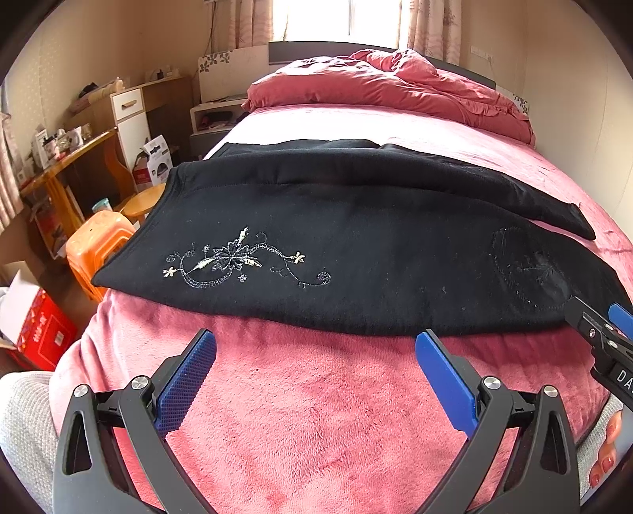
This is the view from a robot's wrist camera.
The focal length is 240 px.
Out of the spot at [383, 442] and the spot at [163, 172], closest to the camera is the spot at [383, 442].
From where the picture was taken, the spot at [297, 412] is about 0.133 metres away.
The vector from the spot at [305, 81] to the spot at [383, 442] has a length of 1.064 metres.
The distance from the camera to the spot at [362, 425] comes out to 0.127 metres.
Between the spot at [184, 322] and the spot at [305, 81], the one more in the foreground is the spot at [184, 322].
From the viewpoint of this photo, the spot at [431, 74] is 0.858 metres away.
